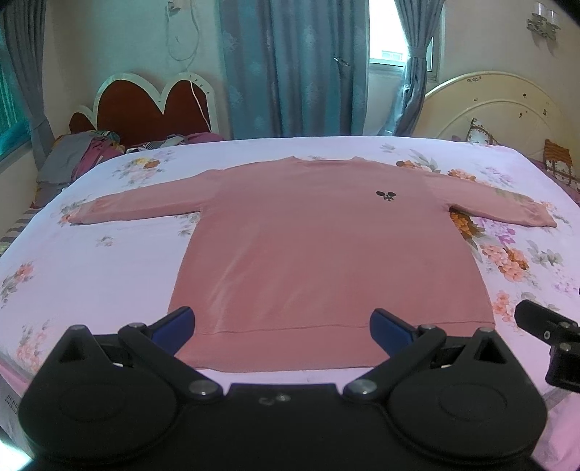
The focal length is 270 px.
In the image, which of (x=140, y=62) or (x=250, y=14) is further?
(x=140, y=62)

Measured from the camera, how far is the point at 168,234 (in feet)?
1.475

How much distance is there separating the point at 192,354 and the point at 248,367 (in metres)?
0.071

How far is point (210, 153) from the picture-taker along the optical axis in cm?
74.5

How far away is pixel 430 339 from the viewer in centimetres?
8.0

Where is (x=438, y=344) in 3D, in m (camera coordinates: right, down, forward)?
(0.053, 0.035, 0.077)

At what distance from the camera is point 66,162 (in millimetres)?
1335

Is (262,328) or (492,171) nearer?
(262,328)

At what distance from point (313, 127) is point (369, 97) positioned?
420 mm

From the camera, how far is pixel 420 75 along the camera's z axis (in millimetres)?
1235

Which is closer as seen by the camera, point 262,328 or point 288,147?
point 262,328

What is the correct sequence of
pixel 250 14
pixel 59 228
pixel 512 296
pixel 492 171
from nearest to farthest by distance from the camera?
pixel 512 296 < pixel 59 228 < pixel 492 171 < pixel 250 14

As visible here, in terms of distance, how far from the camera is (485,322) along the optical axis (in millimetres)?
271

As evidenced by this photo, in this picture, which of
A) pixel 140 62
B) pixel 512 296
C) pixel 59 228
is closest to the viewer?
pixel 512 296

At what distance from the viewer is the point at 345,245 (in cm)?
39.2

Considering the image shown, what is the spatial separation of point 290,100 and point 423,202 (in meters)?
1.312

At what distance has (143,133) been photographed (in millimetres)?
1687

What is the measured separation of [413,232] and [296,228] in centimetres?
19.6

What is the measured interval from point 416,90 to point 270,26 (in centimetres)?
95.3

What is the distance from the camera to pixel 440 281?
32.9 centimetres

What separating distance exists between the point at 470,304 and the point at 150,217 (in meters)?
0.584

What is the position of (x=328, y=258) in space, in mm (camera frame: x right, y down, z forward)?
(62, 21, 374)

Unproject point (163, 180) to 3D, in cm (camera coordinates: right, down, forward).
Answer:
(-31.1, -16.0, 63.0)
